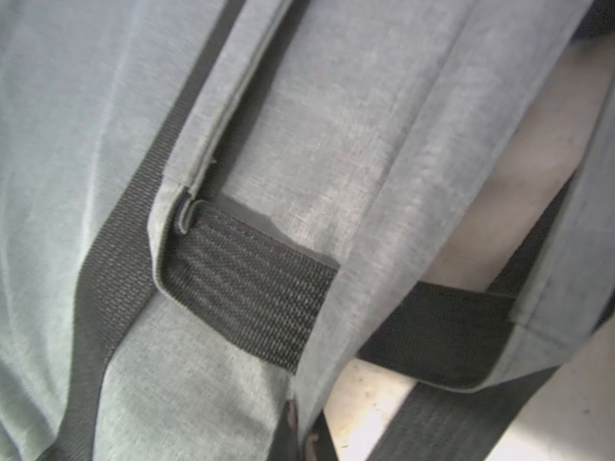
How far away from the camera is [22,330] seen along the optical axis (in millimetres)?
142

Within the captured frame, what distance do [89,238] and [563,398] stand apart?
0.640 ft

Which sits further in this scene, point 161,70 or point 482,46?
point 161,70

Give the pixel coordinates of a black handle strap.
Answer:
(248,280)

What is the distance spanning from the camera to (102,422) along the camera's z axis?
4.43 inches

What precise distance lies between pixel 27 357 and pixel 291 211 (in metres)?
0.157

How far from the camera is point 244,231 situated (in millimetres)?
97

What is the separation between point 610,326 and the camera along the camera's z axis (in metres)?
0.098

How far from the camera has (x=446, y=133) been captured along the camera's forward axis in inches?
3.14

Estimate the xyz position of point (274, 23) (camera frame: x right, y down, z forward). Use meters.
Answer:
(-0.011, -0.066, 0.099)

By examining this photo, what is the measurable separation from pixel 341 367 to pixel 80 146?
0.487 feet

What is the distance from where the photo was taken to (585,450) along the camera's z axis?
0.100 metres

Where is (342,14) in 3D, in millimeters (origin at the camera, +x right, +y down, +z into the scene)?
(12, -67, 98)

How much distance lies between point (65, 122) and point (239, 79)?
0.108 metres

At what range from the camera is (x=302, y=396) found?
9.7cm

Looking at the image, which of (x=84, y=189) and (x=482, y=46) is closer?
(x=482, y=46)

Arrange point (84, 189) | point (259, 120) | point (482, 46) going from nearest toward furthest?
point (482, 46) < point (259, 120) < point (84, 189)

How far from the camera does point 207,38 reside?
0.111 metres
